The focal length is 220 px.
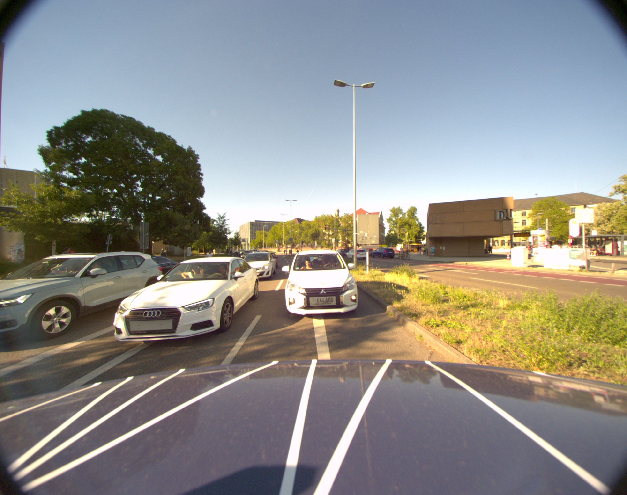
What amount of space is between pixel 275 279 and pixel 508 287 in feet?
35.0

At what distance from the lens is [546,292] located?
26.2 ft

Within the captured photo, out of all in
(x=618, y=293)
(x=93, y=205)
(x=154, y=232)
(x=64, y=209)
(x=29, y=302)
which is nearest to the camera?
(x=29, y=302)

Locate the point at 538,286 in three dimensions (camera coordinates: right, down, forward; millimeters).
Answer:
(8974, 1463, 8833)

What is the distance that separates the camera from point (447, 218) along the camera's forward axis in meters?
29.8

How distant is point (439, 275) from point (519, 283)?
11.6ft

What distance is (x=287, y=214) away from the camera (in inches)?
2728

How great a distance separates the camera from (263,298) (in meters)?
7.71

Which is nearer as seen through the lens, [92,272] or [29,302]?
[29,302]

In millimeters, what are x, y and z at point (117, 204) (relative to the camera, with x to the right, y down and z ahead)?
(-24780, -5732, 27731)

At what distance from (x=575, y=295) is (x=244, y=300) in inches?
414

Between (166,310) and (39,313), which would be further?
(39,313)

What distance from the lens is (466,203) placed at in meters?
28.8

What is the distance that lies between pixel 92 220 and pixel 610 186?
11387 centimetres

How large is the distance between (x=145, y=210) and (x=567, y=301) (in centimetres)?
3751

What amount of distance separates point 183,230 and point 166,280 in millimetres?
18335

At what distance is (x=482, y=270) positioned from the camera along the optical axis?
14.8 meters

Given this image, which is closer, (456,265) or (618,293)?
(618,293)

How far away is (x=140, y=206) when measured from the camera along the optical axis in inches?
1033

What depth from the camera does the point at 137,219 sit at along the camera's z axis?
28799 mm

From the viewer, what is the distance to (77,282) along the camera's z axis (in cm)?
473

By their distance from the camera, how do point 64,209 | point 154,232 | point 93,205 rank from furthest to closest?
point 154,232 > point 93,205 > point 64,209

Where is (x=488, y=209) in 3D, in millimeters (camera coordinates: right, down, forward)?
(21908, -5131, 27855)
